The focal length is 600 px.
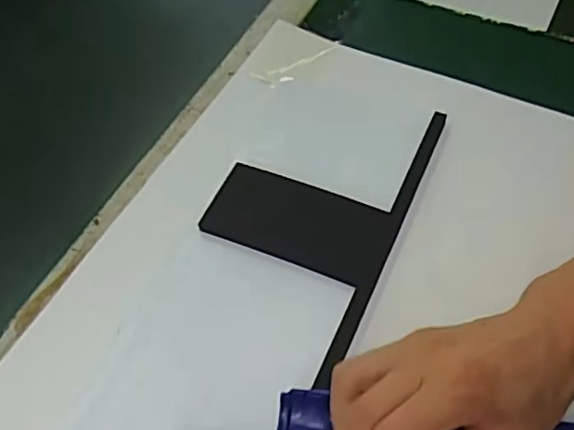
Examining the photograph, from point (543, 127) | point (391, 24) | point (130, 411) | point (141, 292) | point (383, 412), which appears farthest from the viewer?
point (391, 24)

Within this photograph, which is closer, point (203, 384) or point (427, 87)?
point (203, 384)

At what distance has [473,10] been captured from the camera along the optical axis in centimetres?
57.0

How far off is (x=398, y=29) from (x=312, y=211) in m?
0.217

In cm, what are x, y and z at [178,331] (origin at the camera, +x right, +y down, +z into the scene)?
(-7.0, 7.6, 39.0)

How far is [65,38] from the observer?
2.458 ft

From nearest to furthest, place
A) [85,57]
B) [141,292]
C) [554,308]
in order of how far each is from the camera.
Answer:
1. [554,308]
2. [141,292]
3. [85,57]

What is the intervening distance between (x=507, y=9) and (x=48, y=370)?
0.492 m

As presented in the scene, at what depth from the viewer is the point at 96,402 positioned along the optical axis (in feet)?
1.179

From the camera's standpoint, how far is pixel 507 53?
1.723 feet

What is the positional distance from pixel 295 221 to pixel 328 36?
204 mm

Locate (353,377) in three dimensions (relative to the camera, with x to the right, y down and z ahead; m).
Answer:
(0.034, 0.083, 0.301)

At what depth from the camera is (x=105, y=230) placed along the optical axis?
439 mm

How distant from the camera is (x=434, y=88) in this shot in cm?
50.6

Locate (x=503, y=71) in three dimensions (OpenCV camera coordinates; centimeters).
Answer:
(18.3, -12.0, 50.3)

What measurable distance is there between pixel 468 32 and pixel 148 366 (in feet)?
1.304

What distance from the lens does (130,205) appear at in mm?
443

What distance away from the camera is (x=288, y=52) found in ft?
1.739

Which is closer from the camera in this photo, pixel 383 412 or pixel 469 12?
pixel 383 412

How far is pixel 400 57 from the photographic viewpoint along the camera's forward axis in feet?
1.710

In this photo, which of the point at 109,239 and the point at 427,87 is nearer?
the point at 109,239

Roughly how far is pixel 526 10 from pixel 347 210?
288 millimetres

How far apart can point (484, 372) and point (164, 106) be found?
1.971ft
